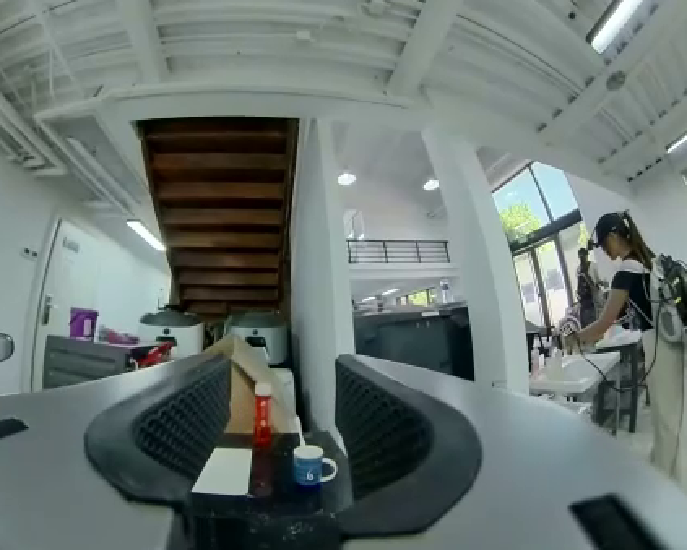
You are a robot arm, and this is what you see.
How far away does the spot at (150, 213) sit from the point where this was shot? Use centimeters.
It's 226 cm away.

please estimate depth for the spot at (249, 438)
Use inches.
30 in, roughly.

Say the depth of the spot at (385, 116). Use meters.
Roughly 1.55 m from the viewpoint.

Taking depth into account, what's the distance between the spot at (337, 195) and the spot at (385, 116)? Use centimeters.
My estimate is 77 cm.

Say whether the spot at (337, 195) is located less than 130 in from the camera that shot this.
Yes.

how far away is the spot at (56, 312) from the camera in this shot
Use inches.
59 in, roughly.

